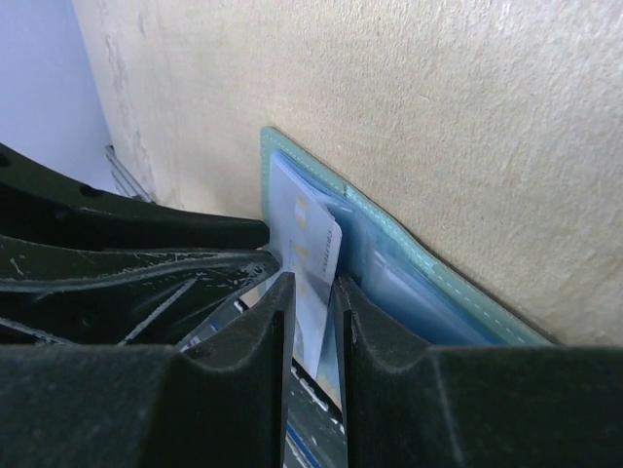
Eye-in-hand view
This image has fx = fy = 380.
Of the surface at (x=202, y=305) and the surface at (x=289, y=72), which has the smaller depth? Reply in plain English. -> The surface at (x=289, y=72) sits closer.
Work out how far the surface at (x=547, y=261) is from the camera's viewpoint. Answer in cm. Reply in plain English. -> I'd estimate 8.3 centimetres.
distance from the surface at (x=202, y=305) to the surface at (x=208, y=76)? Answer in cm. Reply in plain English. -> Looks like 12.2 centimetres.
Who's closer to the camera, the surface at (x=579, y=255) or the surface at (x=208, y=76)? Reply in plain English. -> The surface at (x=579, y=255) is nearer.
